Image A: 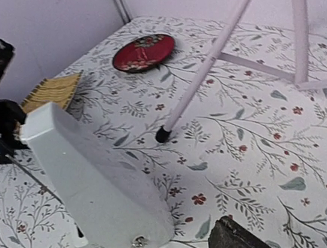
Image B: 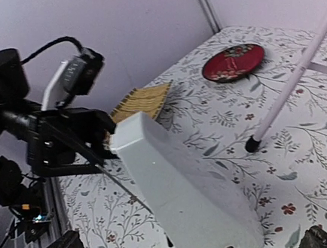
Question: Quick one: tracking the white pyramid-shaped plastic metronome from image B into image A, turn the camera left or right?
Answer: Left.

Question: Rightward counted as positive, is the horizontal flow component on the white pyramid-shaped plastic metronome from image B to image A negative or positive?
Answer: Negative.

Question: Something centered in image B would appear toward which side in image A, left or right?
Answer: Left.

